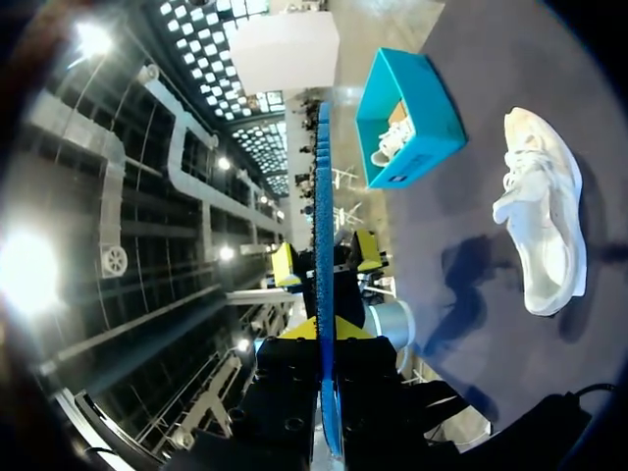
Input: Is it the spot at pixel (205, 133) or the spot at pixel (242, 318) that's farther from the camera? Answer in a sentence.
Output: My answer is the spot at pixel (242, 318).
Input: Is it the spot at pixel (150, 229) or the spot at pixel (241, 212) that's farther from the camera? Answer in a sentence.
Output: My answer is the spot at pixel (241, 212).
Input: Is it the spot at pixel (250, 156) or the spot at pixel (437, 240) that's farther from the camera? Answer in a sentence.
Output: My answer is the spot at pixel (250, 156).
